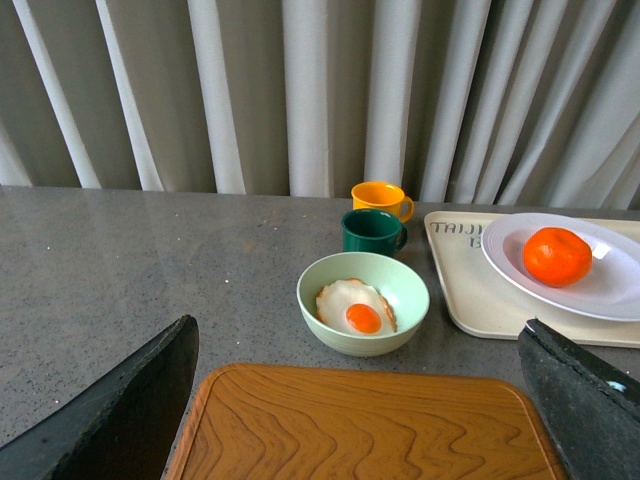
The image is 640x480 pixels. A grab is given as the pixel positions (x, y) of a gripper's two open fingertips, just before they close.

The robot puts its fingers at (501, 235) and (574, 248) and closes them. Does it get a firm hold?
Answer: No

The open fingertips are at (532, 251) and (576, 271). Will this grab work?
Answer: No

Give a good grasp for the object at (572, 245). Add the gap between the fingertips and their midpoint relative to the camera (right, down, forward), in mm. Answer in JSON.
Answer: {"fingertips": [[515, 252], [596, 268]], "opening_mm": 90, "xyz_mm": [287, 18, 482]}

